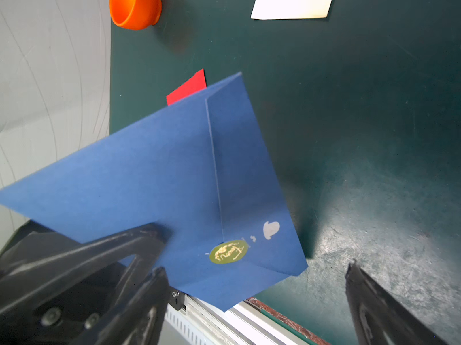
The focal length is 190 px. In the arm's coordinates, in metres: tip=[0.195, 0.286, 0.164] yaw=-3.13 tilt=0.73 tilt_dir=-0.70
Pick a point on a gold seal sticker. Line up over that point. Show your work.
Gold seal sticker: pixel (228, 252)
Spot straight below the gripper: (329, 216)
Error right in the image ≈ -0.048 m
Error up in the image ≈ -0.009 m
Image right, in the arm's axes = (cos(yaw), sin(yaw)) = (cos(-3.13), sin(-3.13)) = (-1.000, -0.012)
Image up, in the arm's axes = (-sin(yaw), cos(yaw)) = (0.012, -1.000)
Move = error right × image right + error up × image up = -0.048 × (-1.000, -0.012) + (-0.009) × (0.012, -1.000) = (0.048, 0.010) m
New position = tip + move = (0.195, 0.286) + (0.048, 0.010) = (0.243, 0.296) m
Distance to move = √(0.048² + 0.010²) = 0.049 m
Lined up before moving (within 0.02 m)? 0.049 ≥ 0.02, so no
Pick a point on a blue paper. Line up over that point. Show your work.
Blue paper: pixel (182, 171)
Spot straight below the gripper: (329, 216)
Error right in the image ≈ -0.031 m
Error up in the image ≈ 0.049 m
Image right, in the arm's axes = (cos(yaw), sin(yaw)) = (cos(-3.13), sin(-3.13)) = (-1.000, -0.012)
Image up, in the arm's axes = (-sin(yaw), cos(yaw)) = (0.012, -1.000)
Move = error right × image right + error up × image up = -0.031 × (-1.000, -0.012) + 0.049 × (0.012, -1.000) = (0.032, -0.049) m
New position = tip + move = (0.195, 0.286) + (0.032, -0.049) = (0.227, 0.237) m
Distance to move = √(0.032² + (-0.049)²) = 0.059 m
Lined up before moving (within 0.02 m)? 0.059 ≥ 0.02, so no
